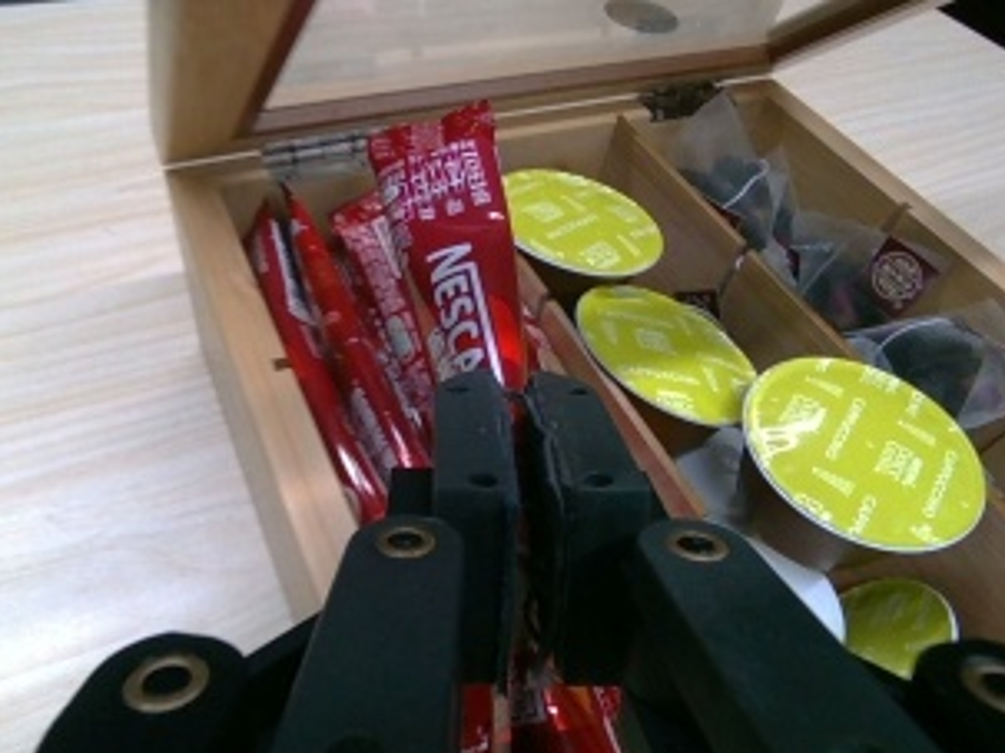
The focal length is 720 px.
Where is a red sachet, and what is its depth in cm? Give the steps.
Position in the image: (432, 157)
Edge pixels: (406, 272), (511, 242)
Size in pixels = sqrt((511 - 406)^2 + (272 - 242)^2) = 109 px
Actual size ≈ 1.9 cm
Distance = focal length * actual size / size in pixels = 720 * 1.9 / 109 = 12.6 cm
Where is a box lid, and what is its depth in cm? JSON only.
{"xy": [267, 68], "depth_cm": 14.6}
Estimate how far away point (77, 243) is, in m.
0.282
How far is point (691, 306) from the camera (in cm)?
20.8
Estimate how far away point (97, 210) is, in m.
0.295
